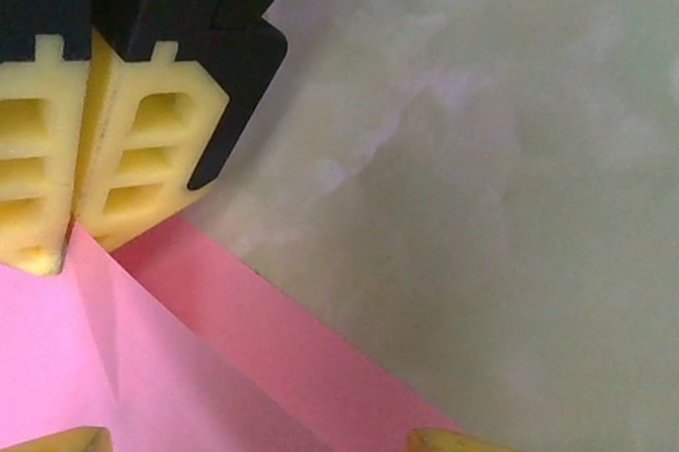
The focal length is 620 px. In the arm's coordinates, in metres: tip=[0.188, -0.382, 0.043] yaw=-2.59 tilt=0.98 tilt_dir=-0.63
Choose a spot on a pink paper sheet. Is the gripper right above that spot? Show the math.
Pink paper sheet: pixel (258, 430)
Spot straight below the gripper: (327, 429)
Offset right in the picture ≈ -0.014 m
Offset up in the picture ≈ -0.001 m
Picture right, in the arm's axes = (cos(yaw), sin(yaw)) = (cos(-2.59), sin(-2.59)) = (-0.852, -0.524)
Picture up, in the arm's axes = (-sin(yaw), cos(yaw)) = (0.524, -0.852)
Move = offset right × picture right + offset up × picture up = -0.014 × (-0.852, -0.524) + (-0.001) × (0.524, -0.852) = (0.011, 0.008) m
New position = tip + move = (0.188, -0.382) + (0.011, 0.008) = (0.199, -0.374) m
Distance to move = √(0.011² + 0.008²) = 0.014 m
Lined up (within 0.02 m)? 0.014 < 0.02, so yes
